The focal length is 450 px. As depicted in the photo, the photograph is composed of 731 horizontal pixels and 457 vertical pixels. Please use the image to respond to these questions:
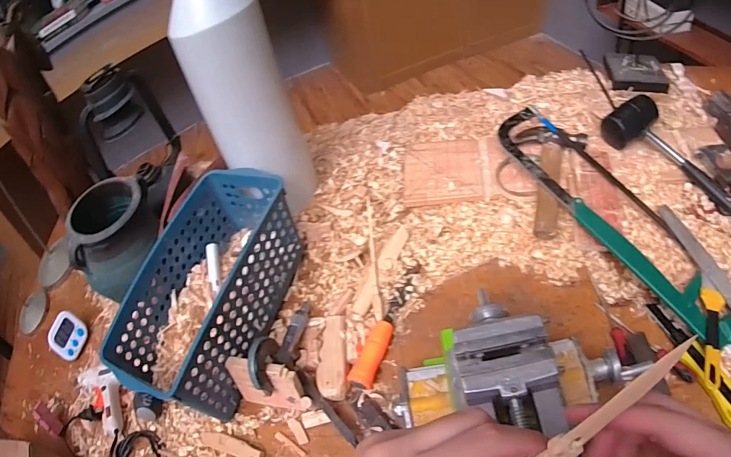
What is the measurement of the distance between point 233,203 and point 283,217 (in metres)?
0.10

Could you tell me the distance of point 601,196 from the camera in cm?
50.8

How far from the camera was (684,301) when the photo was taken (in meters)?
0.39

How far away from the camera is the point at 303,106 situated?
222.1 cm

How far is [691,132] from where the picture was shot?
1.827 feet

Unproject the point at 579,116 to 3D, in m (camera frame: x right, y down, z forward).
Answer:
(0.341, -0.184, 0.644)

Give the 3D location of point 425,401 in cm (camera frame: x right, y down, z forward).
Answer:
(4.9, 16.0, 38.9)

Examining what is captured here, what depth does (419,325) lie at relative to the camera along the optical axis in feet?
1.63

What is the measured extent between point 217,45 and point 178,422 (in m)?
0.43

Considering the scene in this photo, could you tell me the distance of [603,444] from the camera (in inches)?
7.05

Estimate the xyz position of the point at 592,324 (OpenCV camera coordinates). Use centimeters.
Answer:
(24.5, 11.0, 43.7)

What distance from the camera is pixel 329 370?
0.46 meters

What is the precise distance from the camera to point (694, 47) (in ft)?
3.49

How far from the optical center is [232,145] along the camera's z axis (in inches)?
21.16
